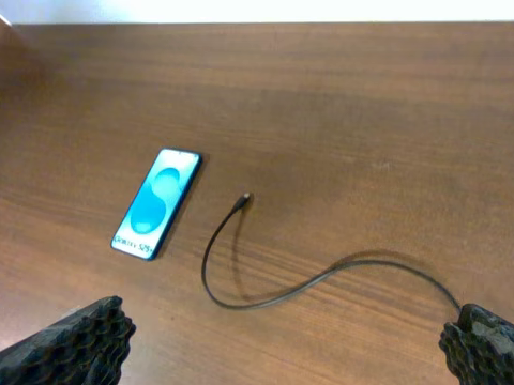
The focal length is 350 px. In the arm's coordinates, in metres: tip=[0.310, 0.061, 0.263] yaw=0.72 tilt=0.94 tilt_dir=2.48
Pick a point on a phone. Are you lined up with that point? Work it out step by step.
Phone: at (149, 218)
Going straight down, the gripper lands at: (365, 359)
Offset right in the picture ≈ -0.268 m
Offset up in the picture ≈ 0.170 m
Picture right, in the arm's axes = (cos(yaw), sin(yaw)) = (cos(0.72), sin(0.72)) = (0.752, 0.659)
Picture up, in the arm's axes = (-sin(yaw), cos(yaw)) = (-0.659, 0.752)
Move = offset right × picture right + offset up × picture up = -0.268 × (0.752, 0.659) + 0.170 × (-0.659, 0.752) = (-0.314, -0.049) m
Target = tip + move = (0.310, 0.061) + (-0.314, -0.049) = (-0.004, 0.012) m
Distance to move = √((-0.314)² + (-0.049)²) = 0.318 m
Lined up (within 0.02 m)? 0.318 ≥ 0.02, so no
